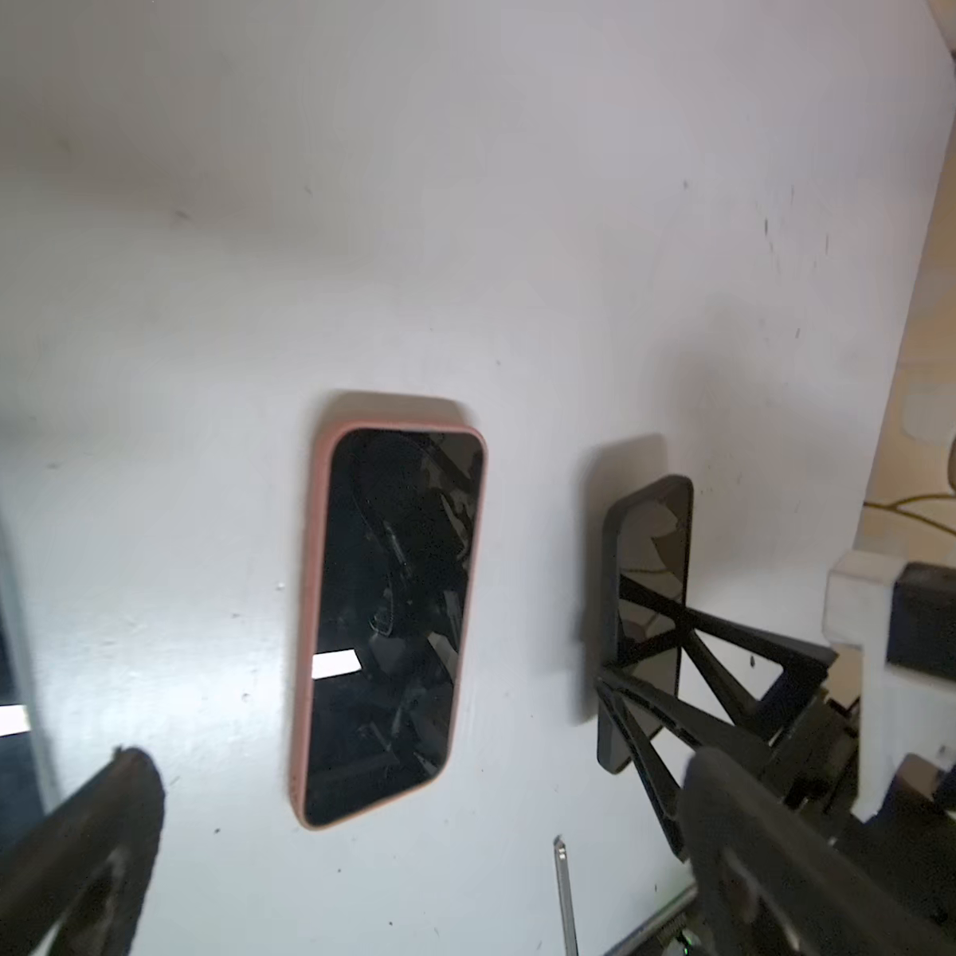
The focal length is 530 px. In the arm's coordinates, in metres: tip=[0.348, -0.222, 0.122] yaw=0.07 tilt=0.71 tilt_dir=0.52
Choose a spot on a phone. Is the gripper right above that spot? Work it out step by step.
Phone: pixel (395, 499)
Spot straight below the gripper: (221, 594)
Error right in the picture ≈ 0.060 m
Error up in the picture ≈ 0.024 m
Picture right, in the arm's axes = (cos(yaw), sin(yaw)) = (cos(0.07), sin(0.07)) = (0.998, 0.070)
Picture up, in the arm's axes = (-sin(yaw), cos(yaw)) = (-0.070, 0.998)
Move = error right × picture right + error up × picture up = 0.060 × (0.998, 0.070) + 0.024 × (-0.070, 0.998) = (0.058, 0.028) m
Goal = tip + move = (0.348, -0.222) + (0.058, 0.028) = (0.406, -0.194) m
Distance to move = √(0.058² + 0.028²) = 0.064 m
Lined up (within 0.02 m)? 0.064 ≥ 0.02, so no
